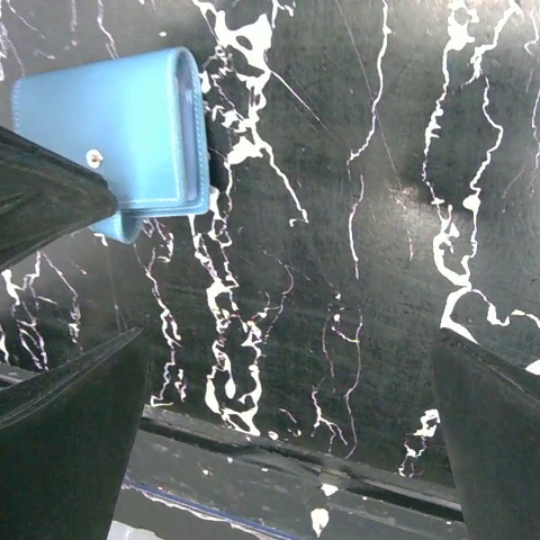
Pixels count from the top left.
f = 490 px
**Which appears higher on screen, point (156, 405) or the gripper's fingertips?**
the gripper's fingertips

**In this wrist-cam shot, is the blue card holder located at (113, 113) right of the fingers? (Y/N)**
N

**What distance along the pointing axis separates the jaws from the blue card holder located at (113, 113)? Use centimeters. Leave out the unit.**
12.6

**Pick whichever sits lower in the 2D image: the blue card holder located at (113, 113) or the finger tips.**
the finger tips

